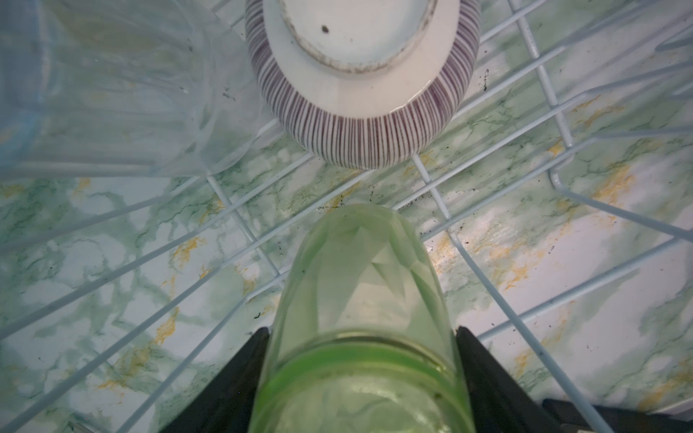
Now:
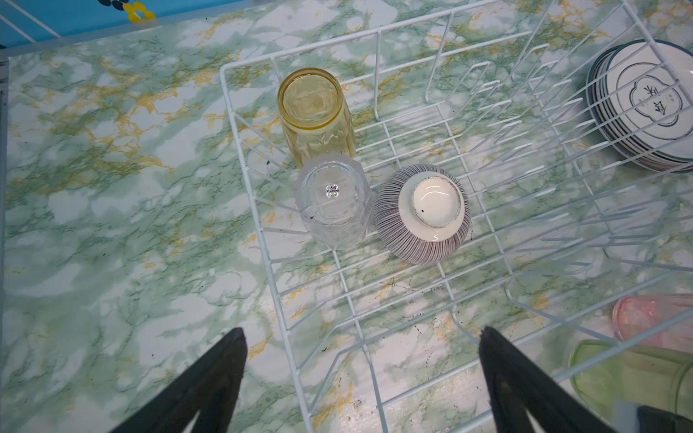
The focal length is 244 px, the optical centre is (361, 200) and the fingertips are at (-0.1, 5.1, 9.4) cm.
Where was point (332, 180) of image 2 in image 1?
out of view
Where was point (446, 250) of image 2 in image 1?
[419, 128]
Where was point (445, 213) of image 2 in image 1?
[394, 22]
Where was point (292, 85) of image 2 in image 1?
out of view
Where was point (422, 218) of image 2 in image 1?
[320, 52]
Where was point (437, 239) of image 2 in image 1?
[378, 108]
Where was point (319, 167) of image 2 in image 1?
out of view
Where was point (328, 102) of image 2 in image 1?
out of view
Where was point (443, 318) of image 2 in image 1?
[434, 242]
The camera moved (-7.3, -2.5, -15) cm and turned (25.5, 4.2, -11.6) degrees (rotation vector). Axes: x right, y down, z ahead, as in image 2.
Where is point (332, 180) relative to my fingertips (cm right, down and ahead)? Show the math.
Same point in image 1: out of view, so can't triangulate
Estimated depth ≈ 21.2 cm
Right of the camera = (x − centre x) × depth / focal length = (332 − 361) × 21.2 / 244 = -2.5 cm
Down from the camera = (y − centre y) × depth / focal length = (180 − 200) × 21.2 / 244 = -1.7 cm
Offset = (right, down, depth) − fingertips = (-2.5, -1.7, 21.2) − (-0.1, 5.1, 9.4) = (-2.4, -6.8, 11.8) cm
Between the fingers? no
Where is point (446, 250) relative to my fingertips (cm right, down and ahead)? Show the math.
Same point in image 1: (419, 128)
Lens distortion: small
With the camera's turn undone = (419, 128) rotated by (-25.5, -4.2, 11.6) degrees = (401, 249)
Parallax in x = 401 − 446 = -45 px
Pixels from centre = 401 − 361 = 40 px
Depth = (focal length × move right − pixels from centre × move ahead) / parallax = (244 × (-7.3) − 40 × (-15)) / (-45) = (-1781.2 − (-600)) / (-45) = -1181.2 / (-45) = 26.2 cm
Right of the camera ≈ 9.1 cm
Down from the camera ≈ 5.0 cm
Offset = (right, down, depth) − fingertips = (9.1, 5.0, 26.2) − (-0.1, 5.1, 9.4) = (9.2, -0.1, 16.8) cm
Between the fingers? no
